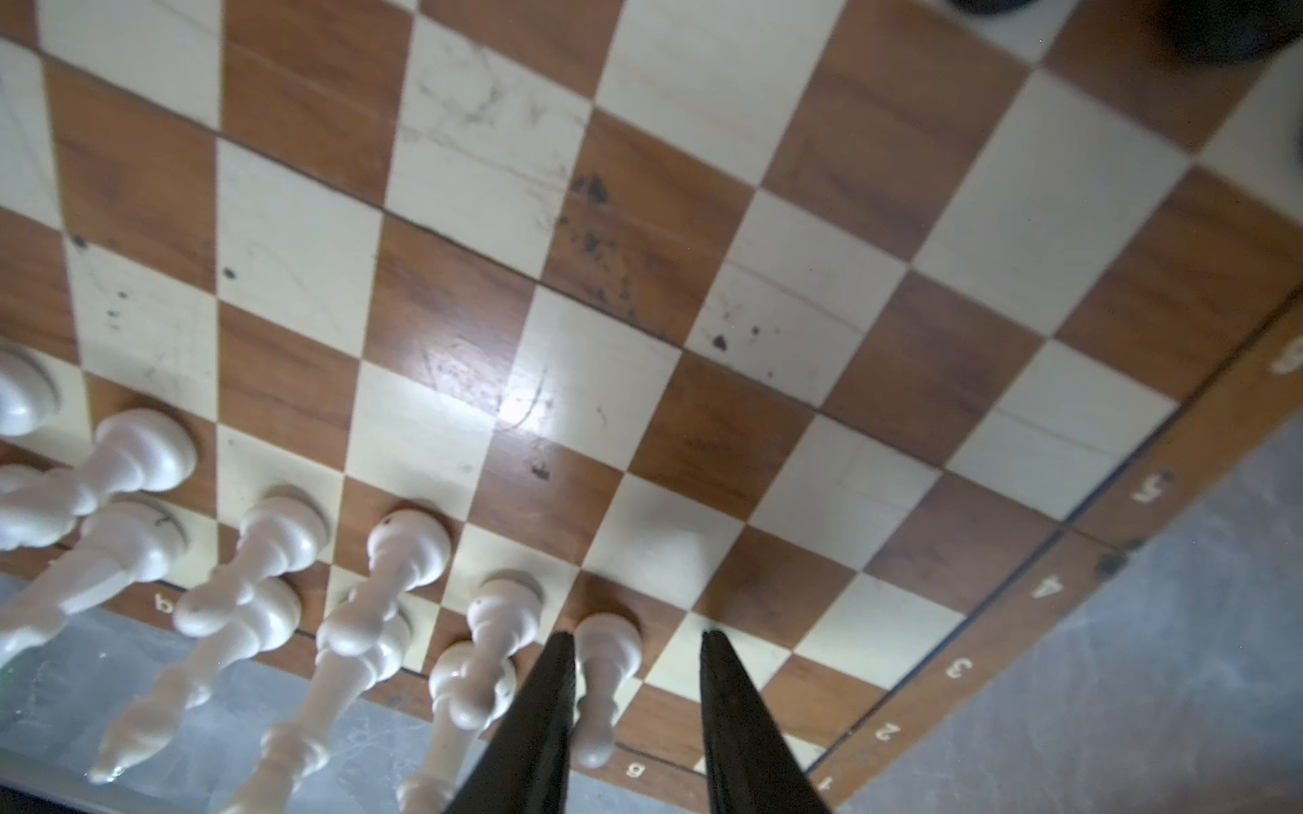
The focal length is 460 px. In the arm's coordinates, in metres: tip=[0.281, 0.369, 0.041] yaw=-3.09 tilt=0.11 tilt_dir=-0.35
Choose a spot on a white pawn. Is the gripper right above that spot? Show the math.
White pawn: pixel (600, 699)
Going straight down, the gripper lands at: (633, 642)
Error right in the picture ≈ -0.005 m
Error up in the picture ≈ -0.004 m
Picture right, in the arm's axes = (cos(yaw), sin(yaw)) = (cos(-3.09), sin(-3.09)) = (-0.999, -0.052)
Picture up, in the arm's axes = (-sin(yaw), cos(yaw)) = (0.052, -0.999)
Move = error right × picture right + error up × picture up = -0.005 × (-0.999, -0.052) + (-0.004) × (0.052, -0.999) = (0.005, 0.004) m
Goal = tip + move = (0.281, 0.369) + (0.005, 0.004) = (0.286, 0.373) m
Length of the move = √(0.005² + 0.004²) = 0.006 m
Lined up (within 0.02 m)? 0.006 < 0.02, so yes
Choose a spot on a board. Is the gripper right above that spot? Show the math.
Board: pixel (704, 437)
Going straight down, the gripper lands at: (633, 642)
Error right in the picture ≈ 0.012 m
Error up in the picture ≈ 0.043 m
Picture right, in the arm's axes = (cos(yaw), sin(yaw)) = (cos(-3.09), sin(-3.09)) = (-0.999, -0.052)
Picture up, in the arm's axes = (-sin(yaw), cos(yaw)) = (0.052, -0.999)
Move = error right × picture right + error up × picture up = 0.012 × (-0.999, -0.052) + 0.043 × (0.052, -0.999) = (-0.010, -0.044) m
Goal = tip + move = (0.281, 0.369) + (-0.010, -0.044) = (0.271, 0.325) m
Length of the move = √((-0.010)² + (-0.044)²) = 0.045 m
Lined up (within 0.02 m)? 0.045 ≥ 0.02, so no
